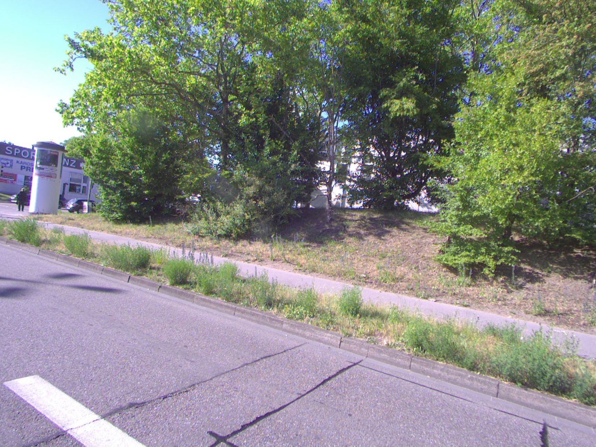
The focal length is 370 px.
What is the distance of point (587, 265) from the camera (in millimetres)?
9442

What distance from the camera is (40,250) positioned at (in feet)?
33.0

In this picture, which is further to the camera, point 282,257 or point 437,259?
point 282,257

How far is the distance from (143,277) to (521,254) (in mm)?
9957

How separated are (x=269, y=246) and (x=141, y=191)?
331 inches

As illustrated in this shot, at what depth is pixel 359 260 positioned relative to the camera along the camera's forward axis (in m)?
11.3

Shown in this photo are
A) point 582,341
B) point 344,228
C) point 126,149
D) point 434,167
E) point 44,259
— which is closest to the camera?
point 582,341

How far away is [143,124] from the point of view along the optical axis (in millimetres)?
16713

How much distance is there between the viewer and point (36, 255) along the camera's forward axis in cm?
1007

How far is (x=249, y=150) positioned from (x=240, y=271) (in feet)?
23.9

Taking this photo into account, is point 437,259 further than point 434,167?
No

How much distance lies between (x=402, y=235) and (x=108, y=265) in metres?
9.01

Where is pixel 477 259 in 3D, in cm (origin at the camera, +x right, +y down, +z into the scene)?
(474, 93, 960)

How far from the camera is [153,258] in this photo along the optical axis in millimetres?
9623

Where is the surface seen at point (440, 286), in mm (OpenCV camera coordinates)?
(3666, 1548, 9332)

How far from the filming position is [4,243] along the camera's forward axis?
11.2 meters

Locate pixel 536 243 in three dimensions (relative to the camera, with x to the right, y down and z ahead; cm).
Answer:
(715, 58, 1088)

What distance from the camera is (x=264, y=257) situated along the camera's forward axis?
1198cm

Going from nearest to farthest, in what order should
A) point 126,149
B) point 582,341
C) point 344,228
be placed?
point 582,341 < point 344,228 < point 126,149

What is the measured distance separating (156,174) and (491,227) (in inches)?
535

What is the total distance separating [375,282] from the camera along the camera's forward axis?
382 inches

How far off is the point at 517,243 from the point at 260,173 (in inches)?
356

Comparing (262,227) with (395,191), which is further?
(395,191)
